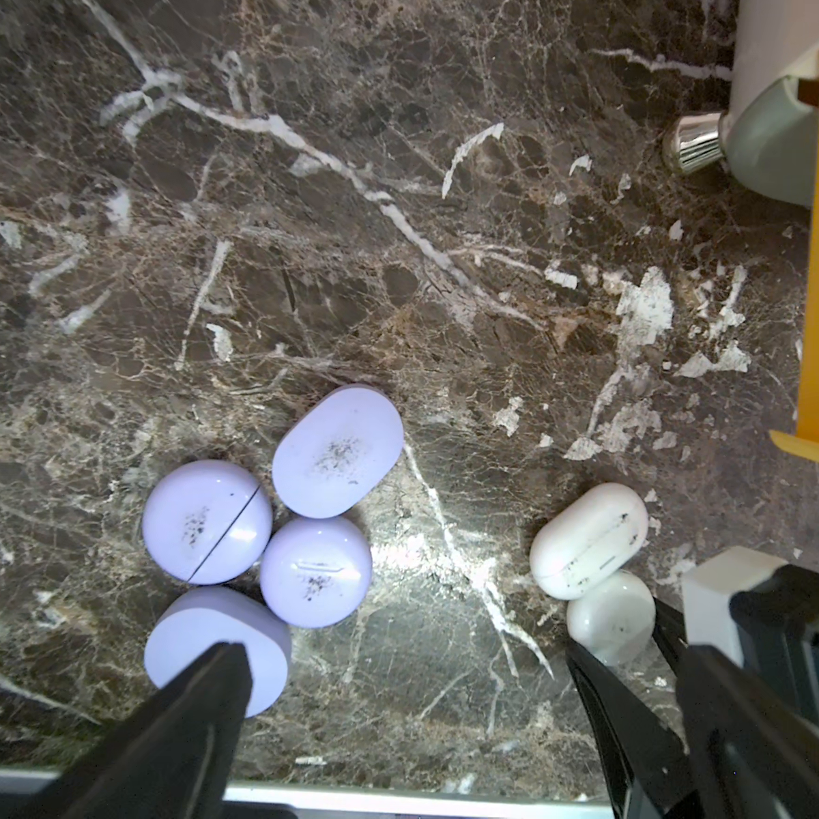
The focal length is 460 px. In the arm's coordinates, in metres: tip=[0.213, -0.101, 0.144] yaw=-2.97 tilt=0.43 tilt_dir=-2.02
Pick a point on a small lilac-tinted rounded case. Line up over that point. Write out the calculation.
Small lilac-tinted rounded case: pixel (315, 572)
Going straight down, the gripper lands at: (391, 484)
Gap right in the picture ≈ -0.037 m
Gap up in the picture ≈ -0.029 m
Picture right, in the arm's axes = (cos(yaw), sin(yaw)) = (cos(-2.97), sin(-2.97)) = (-0.985, -0.171)
Picture up, in the arm's axes = (-sin(yaw), cos(yaw)) = (0.171, -0.985)
Move = gap right × picture right + gap up × picture up = -0.037 × (-0.985, -0.171) + (-0.029) × (0.171, -0.985) = (0.031, 0.035) m
New position = tip + move = (0.213, -0.101) + (0.031, 0.035) = (0.244, -0.066) m
Distance to move = √(0.031² + 0.035²) = 0.047 m
Lined up before moving (within 0.02 m)? 0.047 ≥ 0.02, so no
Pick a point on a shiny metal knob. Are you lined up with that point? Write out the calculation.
Shiny metal knob: pixel (693, 140)
Going straight down, the gripper lands at: (391, 484)
Gap right in the picture ≈ 0.139 m
Gap up in the picture ≈ 0.150 m
Picture right, in the arm's axes = (cos(yaw), sin(yaw)) = (cos(-2.97), sin(-2.97)) = (-0.985, -0.171)
Picture up, in the arm's axes = (-sin(yaw), cos(yaw)) = (0.171, -0.985)
Move = gap right × picture right + gap up × picture up = 0.139 × (-0.985, -0.171) + 0.150 × (0.171, -0.985) = (-0.111, -0.172) m
New position = tip + move = (0.213, -0.101) + (-0.111, -0.172) = (0.102, -0.273) m
Distance to move = √((-0.111)² + (-0.172)²) = 0.205 m
Lined up (within 0.02 m)? 0.205 ≥ 0.02, so no
